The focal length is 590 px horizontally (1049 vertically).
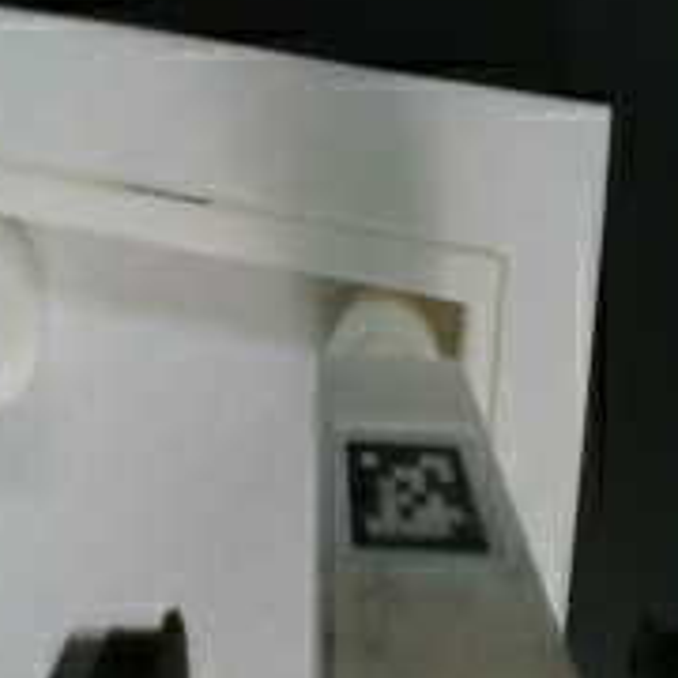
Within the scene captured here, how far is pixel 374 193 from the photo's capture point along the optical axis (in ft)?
0.445

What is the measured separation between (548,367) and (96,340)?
0.123 meters

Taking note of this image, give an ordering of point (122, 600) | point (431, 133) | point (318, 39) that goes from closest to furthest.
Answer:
point (431, 133) < point (318, 39) < point (122, 600)

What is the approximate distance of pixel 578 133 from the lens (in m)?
0.130

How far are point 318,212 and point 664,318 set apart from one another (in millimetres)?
96

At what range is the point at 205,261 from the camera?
0.168 m

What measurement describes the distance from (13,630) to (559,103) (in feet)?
0.580

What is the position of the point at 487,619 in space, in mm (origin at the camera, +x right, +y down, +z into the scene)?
(18, 19, 72)

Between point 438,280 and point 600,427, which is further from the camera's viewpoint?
point 600,427

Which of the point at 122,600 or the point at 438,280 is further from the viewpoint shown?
the point at 122,600

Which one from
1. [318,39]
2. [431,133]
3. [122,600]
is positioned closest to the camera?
[431,133]

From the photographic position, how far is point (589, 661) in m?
0.169

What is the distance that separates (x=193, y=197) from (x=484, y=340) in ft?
0.229

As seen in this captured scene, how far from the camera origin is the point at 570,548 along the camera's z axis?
13.8cm

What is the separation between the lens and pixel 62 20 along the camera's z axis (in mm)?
140

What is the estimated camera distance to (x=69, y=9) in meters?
0.167

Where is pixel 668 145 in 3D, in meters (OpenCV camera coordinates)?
(0.086, -0.029, 0.153)

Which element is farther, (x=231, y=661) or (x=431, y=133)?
(x=231, y=661)

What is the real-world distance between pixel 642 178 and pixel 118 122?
131 mm

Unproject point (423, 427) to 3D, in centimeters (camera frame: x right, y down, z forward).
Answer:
(1.5, 0.9, 10.5)

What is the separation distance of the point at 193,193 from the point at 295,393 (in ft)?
0.146

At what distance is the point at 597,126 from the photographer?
12.9cm

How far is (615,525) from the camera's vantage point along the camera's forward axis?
0.539 ft
